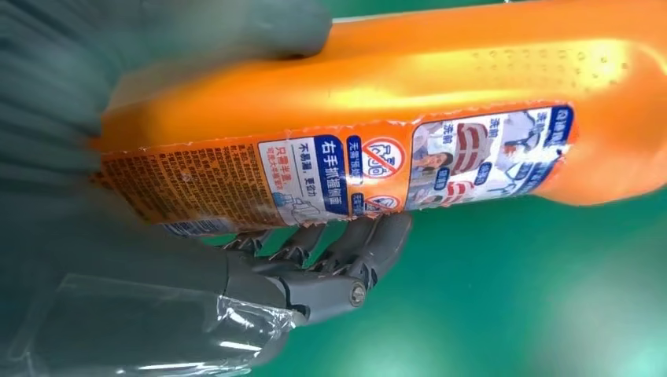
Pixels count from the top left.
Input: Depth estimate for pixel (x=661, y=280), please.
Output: Approximately 20.3 centimetres.
